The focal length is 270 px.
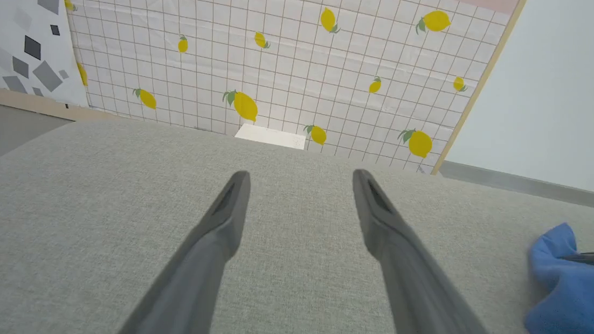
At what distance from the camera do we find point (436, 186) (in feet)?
1.177

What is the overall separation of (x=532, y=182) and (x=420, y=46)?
90.0cm

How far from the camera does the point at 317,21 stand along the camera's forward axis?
2.330ft

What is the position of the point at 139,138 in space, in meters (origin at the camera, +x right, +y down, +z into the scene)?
(-0.203, -0.038, 0.331)

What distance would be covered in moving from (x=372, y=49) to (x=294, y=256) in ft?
2.295

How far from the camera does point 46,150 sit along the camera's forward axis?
286 mm

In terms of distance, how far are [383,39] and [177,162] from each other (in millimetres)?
668

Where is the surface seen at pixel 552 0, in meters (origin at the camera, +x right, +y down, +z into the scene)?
(0.801, -0.520, 0.773)

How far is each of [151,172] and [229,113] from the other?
2.124 ft

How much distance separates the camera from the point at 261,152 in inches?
13.77

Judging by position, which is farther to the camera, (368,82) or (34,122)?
(34,122)

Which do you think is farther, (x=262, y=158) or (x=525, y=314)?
(x=262, y=158)

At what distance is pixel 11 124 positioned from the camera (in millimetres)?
881

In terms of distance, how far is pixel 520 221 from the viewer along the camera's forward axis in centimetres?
31.7

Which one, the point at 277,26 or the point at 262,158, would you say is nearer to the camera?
the point at 262,158

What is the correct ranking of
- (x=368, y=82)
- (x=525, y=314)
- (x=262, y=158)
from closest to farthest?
(x=525, y=314), (x=262, y=158), (x=368, y=82)

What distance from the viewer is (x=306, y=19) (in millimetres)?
708

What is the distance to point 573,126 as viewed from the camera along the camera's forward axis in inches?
38.70

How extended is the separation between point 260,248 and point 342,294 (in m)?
0.070

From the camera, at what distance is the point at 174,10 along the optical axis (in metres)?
0.719

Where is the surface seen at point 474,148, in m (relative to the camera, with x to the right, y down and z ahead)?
(0.724, -0.077, 1.071)

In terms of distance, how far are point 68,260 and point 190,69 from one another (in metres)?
0.759

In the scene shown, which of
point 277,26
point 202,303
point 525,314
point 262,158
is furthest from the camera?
point 277,26
